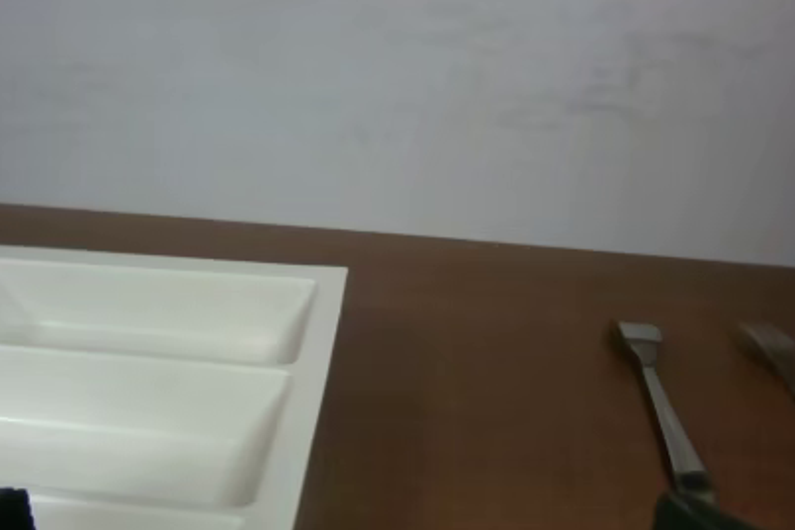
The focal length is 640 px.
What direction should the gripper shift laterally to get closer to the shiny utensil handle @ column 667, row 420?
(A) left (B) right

B

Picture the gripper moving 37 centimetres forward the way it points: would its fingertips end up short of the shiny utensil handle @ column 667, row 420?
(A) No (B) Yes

A

